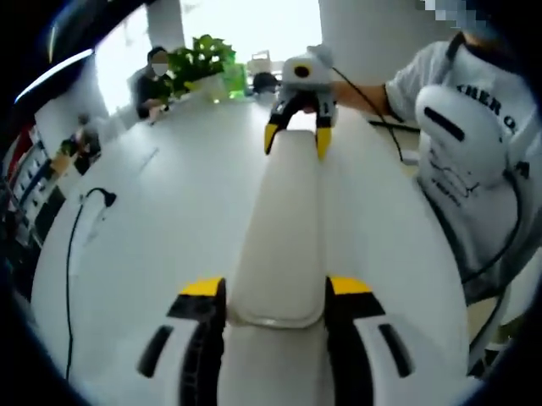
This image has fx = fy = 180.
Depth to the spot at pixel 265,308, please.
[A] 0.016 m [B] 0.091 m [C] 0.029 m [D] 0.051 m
[B] 0.091 m

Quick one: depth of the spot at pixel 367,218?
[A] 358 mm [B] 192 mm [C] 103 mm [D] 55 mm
[B] 192 mm

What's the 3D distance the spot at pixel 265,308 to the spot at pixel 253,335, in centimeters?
1.9 cm

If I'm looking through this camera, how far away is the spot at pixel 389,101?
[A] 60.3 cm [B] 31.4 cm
[B] 31.4 cm

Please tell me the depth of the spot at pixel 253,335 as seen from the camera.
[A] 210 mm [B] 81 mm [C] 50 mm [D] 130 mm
[B] 81 mm

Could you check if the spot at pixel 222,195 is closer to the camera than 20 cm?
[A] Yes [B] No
[B] No

